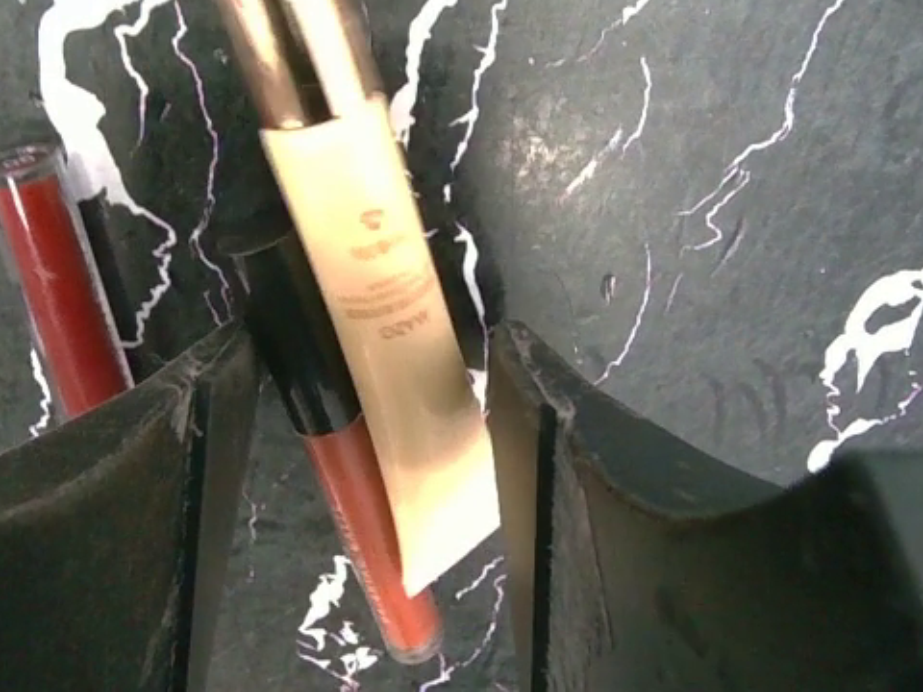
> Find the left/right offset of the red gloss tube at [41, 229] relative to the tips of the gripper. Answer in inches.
2.0 to the left
